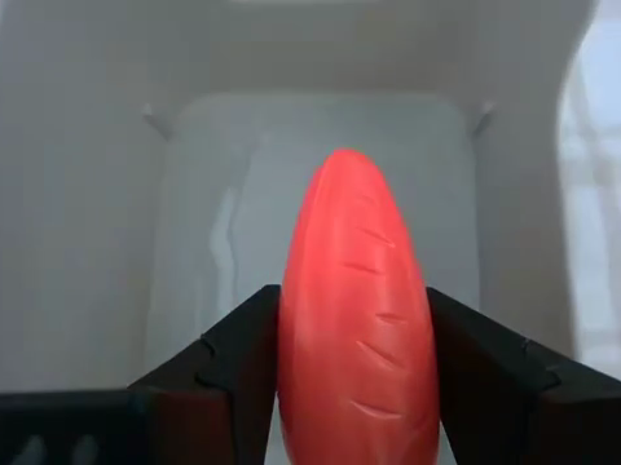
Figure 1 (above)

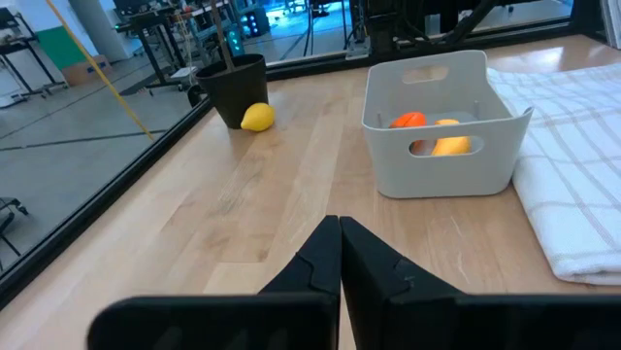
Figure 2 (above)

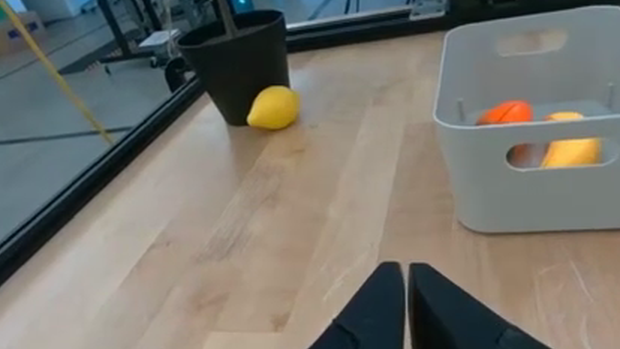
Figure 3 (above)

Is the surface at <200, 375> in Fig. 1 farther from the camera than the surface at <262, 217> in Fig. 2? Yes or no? No
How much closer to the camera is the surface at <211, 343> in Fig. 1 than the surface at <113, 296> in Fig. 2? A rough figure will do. 21 cm
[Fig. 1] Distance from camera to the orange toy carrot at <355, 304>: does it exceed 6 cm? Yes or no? Yes
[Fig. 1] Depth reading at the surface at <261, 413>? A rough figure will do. 8 cm
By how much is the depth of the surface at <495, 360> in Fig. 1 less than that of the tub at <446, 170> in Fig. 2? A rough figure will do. 21 cm
